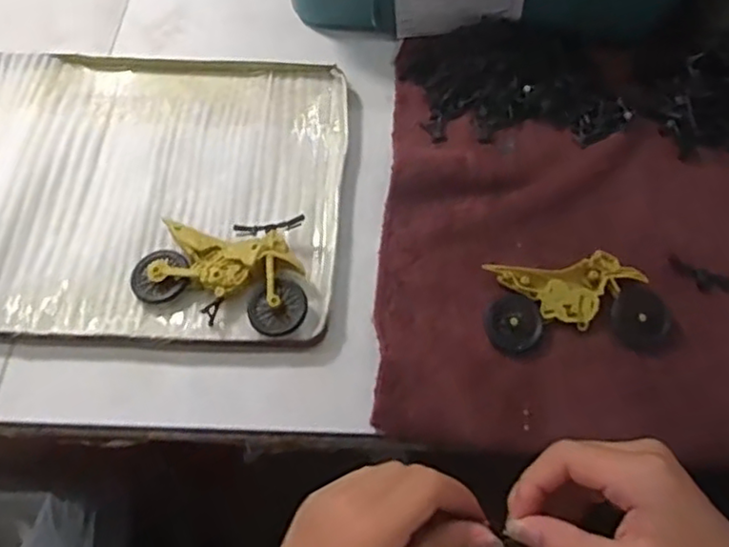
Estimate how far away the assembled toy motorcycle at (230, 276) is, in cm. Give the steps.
Opposite edges: (131, 274), (306, 274)
Physical size ≈ 11.8 cm
Size in pixels = 306 − 131 = 175 px
Focal length ≈ 670 px
Distance from the camera = focal length × physical size ÷ size in pixels = 670 × 11.8 ÷ 175 = 45.2 cm
